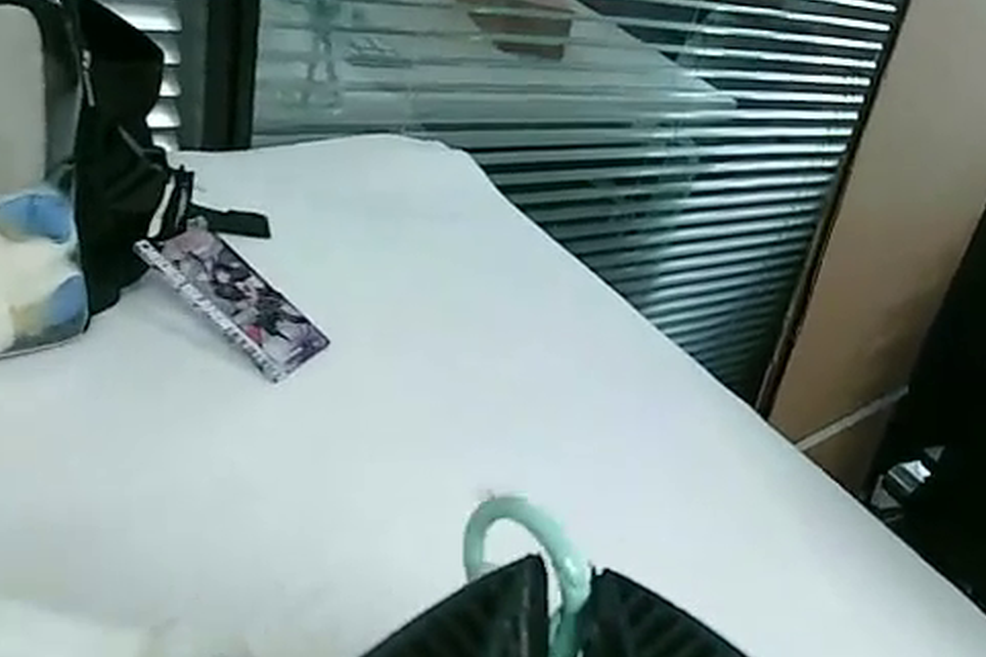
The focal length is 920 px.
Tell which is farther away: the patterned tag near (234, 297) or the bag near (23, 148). patterned tag
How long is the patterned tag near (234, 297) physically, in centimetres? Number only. 10.3
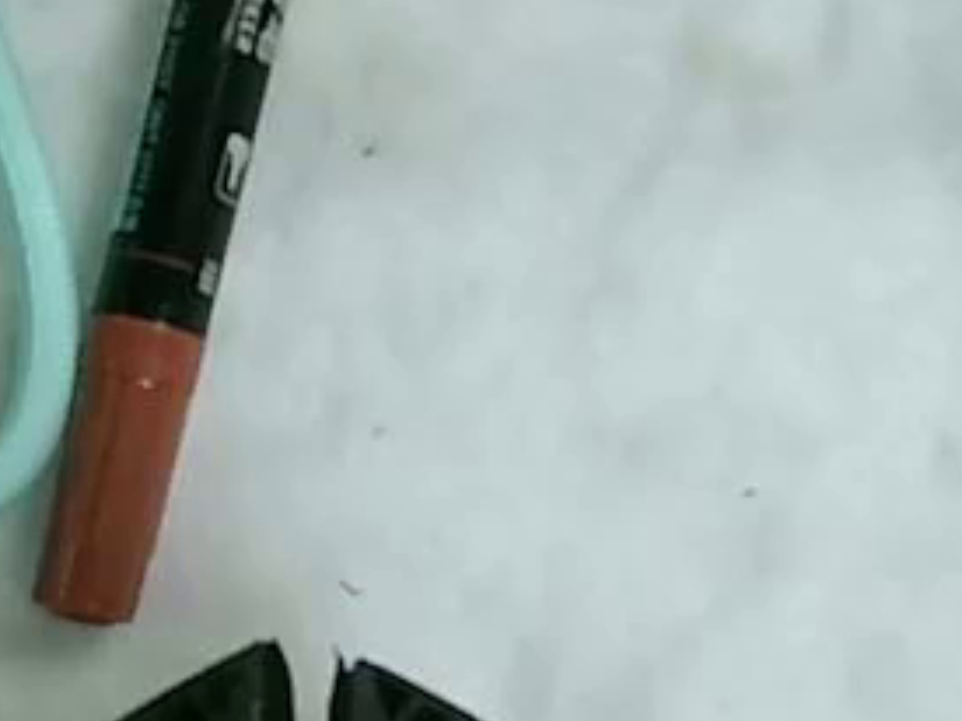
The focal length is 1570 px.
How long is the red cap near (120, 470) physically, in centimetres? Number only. 2.9
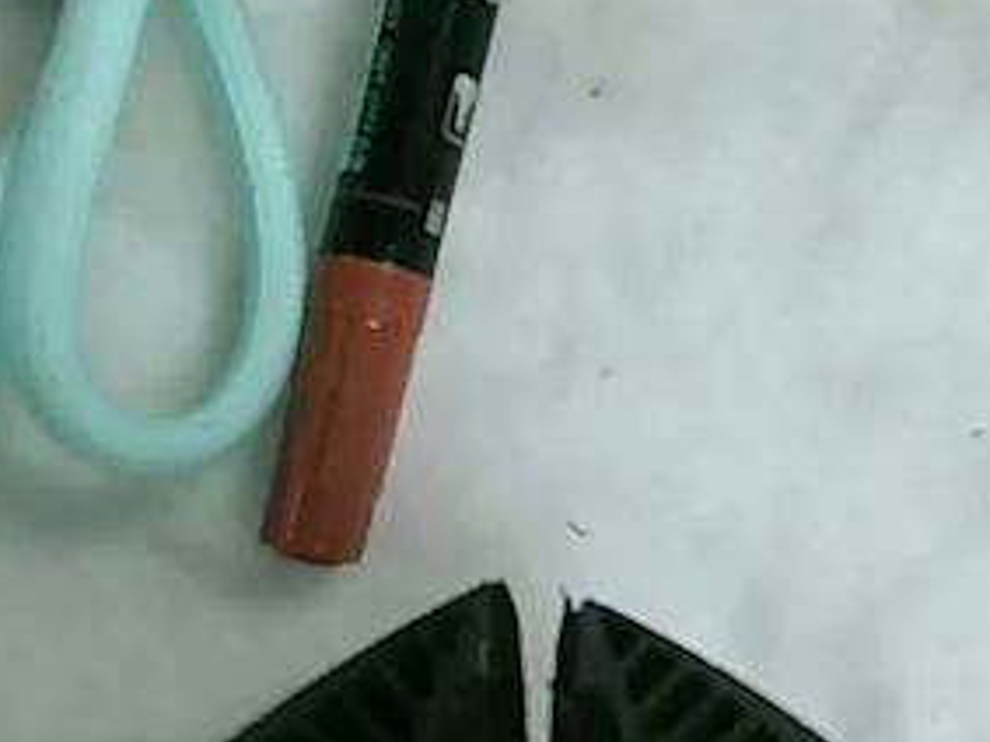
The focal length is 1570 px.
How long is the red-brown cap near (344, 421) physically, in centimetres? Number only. 2.9
